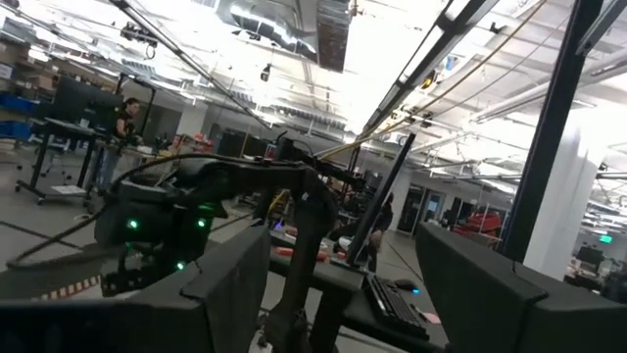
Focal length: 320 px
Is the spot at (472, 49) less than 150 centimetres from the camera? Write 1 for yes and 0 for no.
0
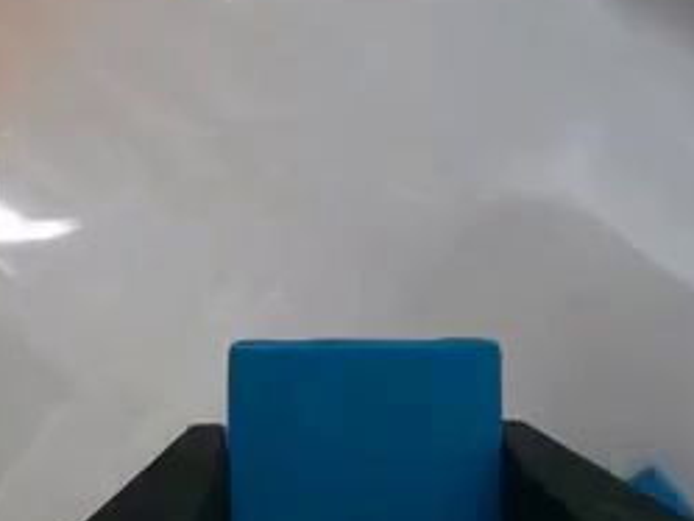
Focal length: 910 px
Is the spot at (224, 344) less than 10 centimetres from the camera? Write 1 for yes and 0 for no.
0
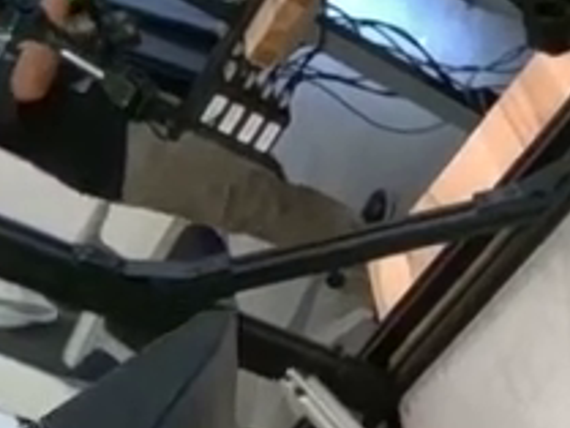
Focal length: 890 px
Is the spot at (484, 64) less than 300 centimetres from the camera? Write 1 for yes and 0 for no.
1
